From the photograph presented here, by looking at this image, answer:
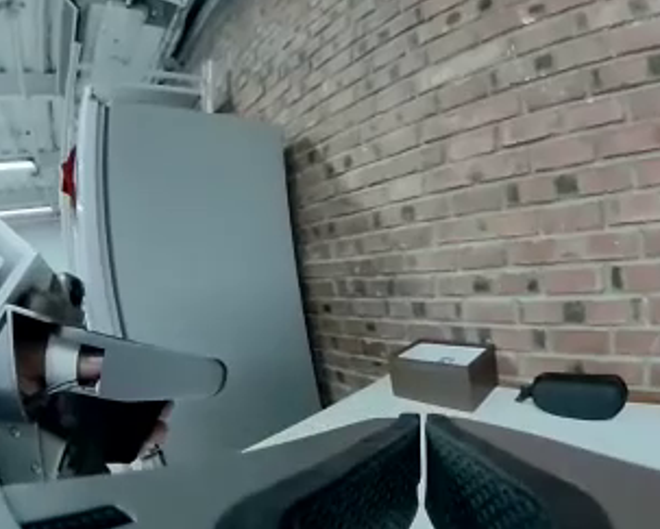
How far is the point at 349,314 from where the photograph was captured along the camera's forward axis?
38.18 inches

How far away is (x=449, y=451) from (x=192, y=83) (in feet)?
5.729

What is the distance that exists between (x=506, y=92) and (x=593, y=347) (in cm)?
51.7

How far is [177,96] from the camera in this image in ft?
4.608

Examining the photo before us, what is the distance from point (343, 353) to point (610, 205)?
32.99 inches

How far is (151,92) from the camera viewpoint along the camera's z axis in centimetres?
132.7

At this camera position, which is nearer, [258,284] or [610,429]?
[610,429]

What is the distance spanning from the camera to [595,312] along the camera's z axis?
44.9 centimetres

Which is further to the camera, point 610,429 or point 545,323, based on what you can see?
point 545,323

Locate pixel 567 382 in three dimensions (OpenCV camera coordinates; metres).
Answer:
(0.381, 0.204, 0.434)

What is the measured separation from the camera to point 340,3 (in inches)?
32.96

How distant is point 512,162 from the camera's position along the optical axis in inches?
21.08

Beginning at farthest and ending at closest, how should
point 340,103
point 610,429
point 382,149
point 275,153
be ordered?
point 275,153 → point 340,103 → point 382,149 → point 610,429

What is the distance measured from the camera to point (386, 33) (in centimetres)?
72.5

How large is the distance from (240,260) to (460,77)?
2.315 feet

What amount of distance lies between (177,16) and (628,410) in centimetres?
243.7

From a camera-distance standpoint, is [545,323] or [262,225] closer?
[545,323]

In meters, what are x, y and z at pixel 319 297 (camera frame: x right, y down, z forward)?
(-0.037, 0.105, 1.075)

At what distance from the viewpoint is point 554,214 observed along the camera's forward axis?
0.489 m

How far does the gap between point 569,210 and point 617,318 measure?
0.703 feet

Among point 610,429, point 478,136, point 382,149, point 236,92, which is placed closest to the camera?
point 610,429

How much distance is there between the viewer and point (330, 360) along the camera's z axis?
1.085 m

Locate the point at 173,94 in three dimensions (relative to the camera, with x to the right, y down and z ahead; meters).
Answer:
(-0.731, -0.737, 1.382)
